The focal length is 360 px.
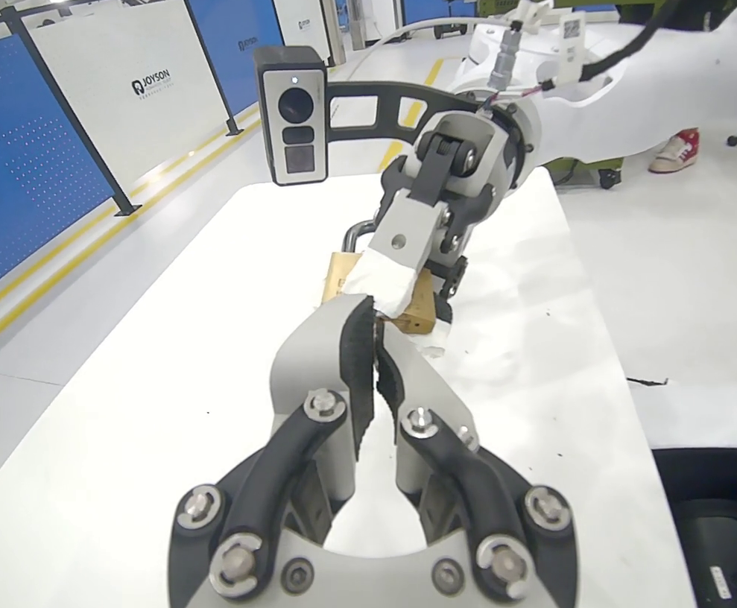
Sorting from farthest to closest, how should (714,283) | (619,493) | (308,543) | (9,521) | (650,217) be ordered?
(650,217) → (714,283) → (9,521) → (619,493) → (308,543)

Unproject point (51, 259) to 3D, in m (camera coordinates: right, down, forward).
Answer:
(-1.794, -0.254, 2.001)

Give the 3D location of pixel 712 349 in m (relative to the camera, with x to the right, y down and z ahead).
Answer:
(1.015, 0.131, 0.958)

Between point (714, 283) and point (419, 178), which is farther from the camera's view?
point (714, 283)

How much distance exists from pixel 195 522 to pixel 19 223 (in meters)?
2.516

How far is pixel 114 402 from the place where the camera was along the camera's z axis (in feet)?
1.226

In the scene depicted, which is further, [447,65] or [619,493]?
[447,65]

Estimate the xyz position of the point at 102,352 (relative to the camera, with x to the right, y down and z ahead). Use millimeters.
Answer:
(-329, 60, 437)

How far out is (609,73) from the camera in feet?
0.810

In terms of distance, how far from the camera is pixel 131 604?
0.744 ft

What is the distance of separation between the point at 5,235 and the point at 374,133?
7.804 ft

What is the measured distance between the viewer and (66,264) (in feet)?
6.472

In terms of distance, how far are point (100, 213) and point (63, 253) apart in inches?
14.34

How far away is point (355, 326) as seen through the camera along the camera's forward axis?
11.0cm

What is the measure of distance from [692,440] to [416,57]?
5.145 m

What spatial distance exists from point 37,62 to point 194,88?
1.204 metres

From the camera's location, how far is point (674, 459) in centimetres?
46.4

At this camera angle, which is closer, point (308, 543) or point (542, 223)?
point (308, 543)

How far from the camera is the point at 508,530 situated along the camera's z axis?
0.060 meters

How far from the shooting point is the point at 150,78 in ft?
8.192

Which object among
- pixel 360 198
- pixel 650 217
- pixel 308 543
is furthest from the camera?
pixel 650 217

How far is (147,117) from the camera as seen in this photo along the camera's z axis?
2.504 m

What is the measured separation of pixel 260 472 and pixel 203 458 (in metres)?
0.286
